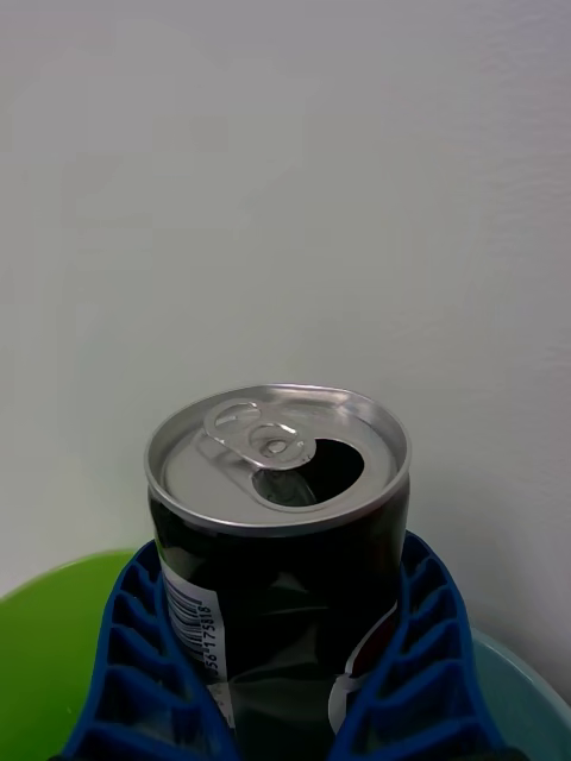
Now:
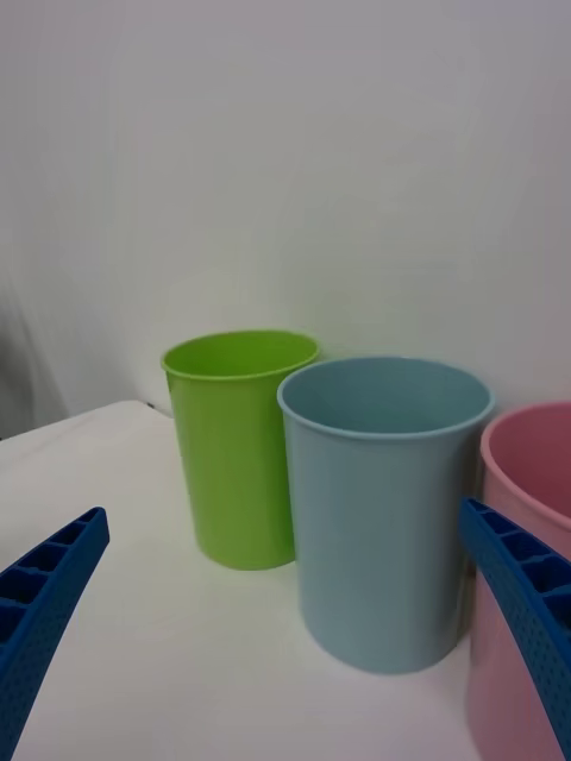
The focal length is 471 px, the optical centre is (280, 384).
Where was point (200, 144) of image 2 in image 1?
out of view
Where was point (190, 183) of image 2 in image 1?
out of view
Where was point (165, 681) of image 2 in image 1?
out of view
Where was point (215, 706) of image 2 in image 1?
out of view
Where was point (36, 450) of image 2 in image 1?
out of view
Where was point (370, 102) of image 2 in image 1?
[139, 166]
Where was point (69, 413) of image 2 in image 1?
out of view
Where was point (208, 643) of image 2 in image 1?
out of view
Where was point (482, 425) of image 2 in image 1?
out of view
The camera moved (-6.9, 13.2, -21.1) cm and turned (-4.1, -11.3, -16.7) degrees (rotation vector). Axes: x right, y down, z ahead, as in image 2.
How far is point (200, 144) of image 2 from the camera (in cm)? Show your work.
Match in image 1: out of view, so can't triangulate
Estimated depth ≈ 58.0 cm
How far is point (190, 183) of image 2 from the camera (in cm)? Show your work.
Match in image 1: out of view, so can't triangulate
Estimated depth ≈ 61.5 cm
